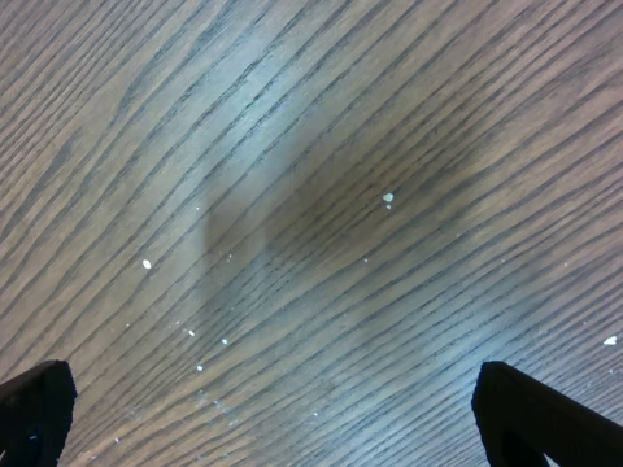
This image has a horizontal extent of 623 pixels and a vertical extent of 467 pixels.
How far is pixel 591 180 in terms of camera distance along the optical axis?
0.618 feet

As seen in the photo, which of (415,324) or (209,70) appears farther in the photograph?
(415,324)

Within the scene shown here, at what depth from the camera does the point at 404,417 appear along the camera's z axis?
0.700ft

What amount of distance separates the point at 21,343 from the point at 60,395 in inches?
6.21

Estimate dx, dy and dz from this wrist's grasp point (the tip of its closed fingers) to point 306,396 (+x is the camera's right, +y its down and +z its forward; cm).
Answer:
(0.8, 4.7, 11.7)

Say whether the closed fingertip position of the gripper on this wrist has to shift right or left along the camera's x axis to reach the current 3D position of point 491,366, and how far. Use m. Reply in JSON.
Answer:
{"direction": "right", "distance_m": 0.048}

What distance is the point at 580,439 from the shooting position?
2.68 inches

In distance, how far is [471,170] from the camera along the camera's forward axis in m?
0.187

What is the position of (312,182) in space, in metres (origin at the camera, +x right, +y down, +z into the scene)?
(0.000, -0.023, 0.188)

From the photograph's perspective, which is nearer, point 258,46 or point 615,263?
point 258,46

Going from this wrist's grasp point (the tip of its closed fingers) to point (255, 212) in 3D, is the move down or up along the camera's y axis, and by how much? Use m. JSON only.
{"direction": "up", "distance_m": 0.044}

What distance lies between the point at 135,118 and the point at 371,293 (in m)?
0.134

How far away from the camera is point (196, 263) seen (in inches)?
7.74

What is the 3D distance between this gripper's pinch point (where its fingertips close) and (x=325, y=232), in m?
0.106

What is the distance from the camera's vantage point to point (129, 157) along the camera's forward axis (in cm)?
18.6

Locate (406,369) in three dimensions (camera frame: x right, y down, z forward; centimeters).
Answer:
(4.5, 6.5, 20.8)

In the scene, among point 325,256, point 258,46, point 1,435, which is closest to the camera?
point 1,435

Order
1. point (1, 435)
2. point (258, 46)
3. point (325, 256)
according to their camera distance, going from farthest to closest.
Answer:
point (325, 256)
point (258, 46)
point (1, 435)

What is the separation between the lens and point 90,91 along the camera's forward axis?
179 mm

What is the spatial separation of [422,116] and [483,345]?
4.31 inches

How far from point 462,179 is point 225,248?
0.109 meters

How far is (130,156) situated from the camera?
0.186m

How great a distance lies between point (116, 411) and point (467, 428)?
18.0cm

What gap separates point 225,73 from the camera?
7.00 inches

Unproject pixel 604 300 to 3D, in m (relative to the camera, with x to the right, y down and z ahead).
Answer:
(0.129, 0.030, 0.200)

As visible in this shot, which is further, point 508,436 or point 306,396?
point 306,396
